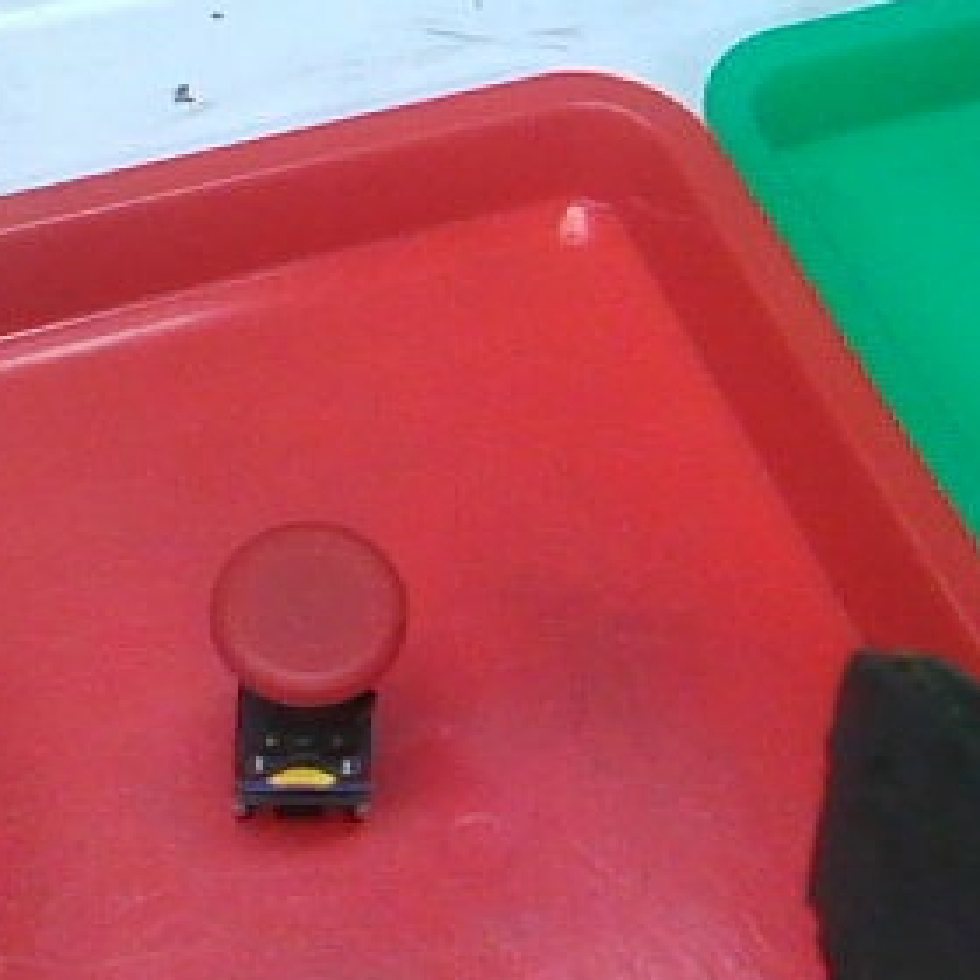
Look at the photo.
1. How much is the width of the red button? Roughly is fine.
Something like 4 cm.
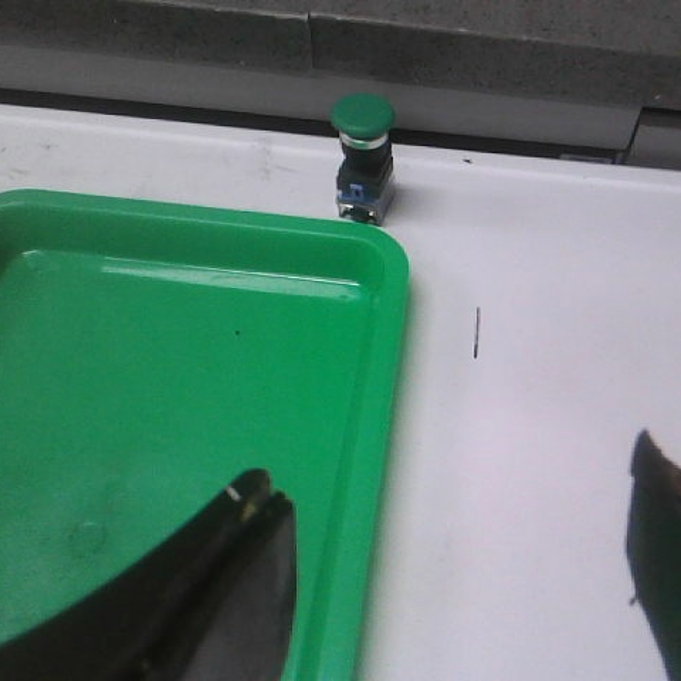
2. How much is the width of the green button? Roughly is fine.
Something like 4 cm.
